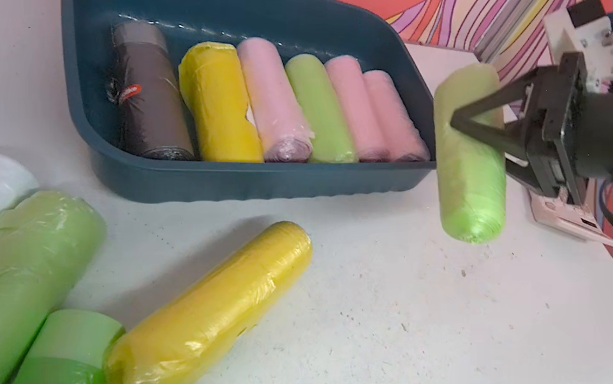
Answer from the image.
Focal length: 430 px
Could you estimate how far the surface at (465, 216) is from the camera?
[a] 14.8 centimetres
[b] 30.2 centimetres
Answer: b
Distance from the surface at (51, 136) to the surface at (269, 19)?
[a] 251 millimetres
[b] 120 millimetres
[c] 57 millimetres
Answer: a
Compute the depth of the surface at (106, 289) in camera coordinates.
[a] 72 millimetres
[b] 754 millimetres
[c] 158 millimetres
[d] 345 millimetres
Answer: d
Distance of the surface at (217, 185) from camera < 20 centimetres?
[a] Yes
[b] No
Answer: b
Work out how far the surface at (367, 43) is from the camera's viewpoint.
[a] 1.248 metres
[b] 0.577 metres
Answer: b
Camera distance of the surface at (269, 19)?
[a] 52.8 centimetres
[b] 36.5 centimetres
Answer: a
